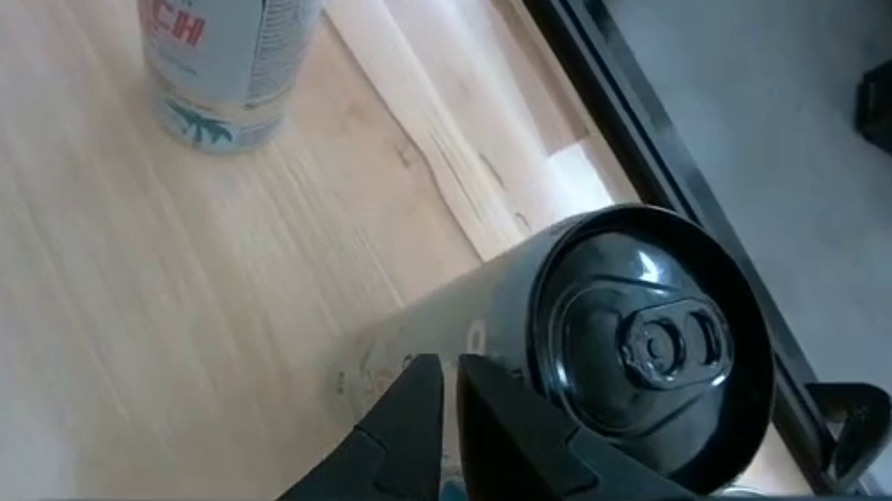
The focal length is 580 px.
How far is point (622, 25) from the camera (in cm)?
166.0
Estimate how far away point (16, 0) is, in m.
0.23
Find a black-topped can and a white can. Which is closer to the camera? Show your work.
Black-topped can: at (612, 310), depth ≈ 11.2 cm
White can: at (228, 20), depth ≈ 16.0 cm
Comparison: 11.2 < 16.0
Closer: black-topped can
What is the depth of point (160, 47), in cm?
18.3
